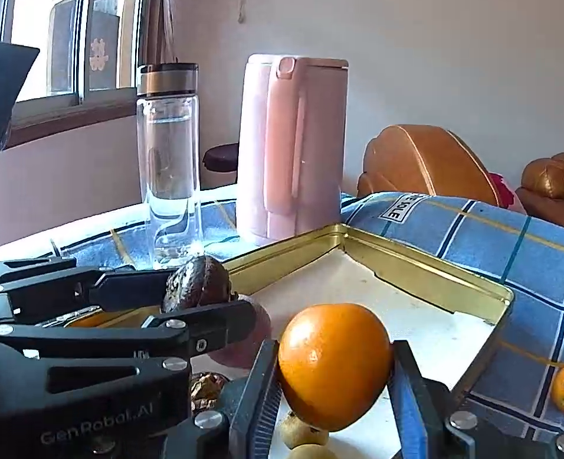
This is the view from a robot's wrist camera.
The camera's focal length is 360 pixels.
Query: How much greater is the camera distance to point (62, 65) than to point (250, 95) in m?
Result: 1.00 meters
Query: the depth at point (546, 188) in m?
Result: 1.94 meters
Query: At what distance from the camera does point (454, 33) appear in m?
Result: 2.02 meters
Query: Which is closest to the camera between point (106, 149) and point (350, 189)?
Result: point (106, 149)
Query: Estimate the real-world distance between point (350, 189) and point (454, 33). [m]
Result: 1.36 meters
Query: Point (480, 122) closer than 1 meter to the lens?
Result: no
Query: I need the actual distance from point (62, 65) to point (546, 188), not the on-screen one. [m]
Result: 2.92 meters
Query: How long would a straight line from point (106, 149) to point (480, 122) be in m?
Result: 2.34 meters
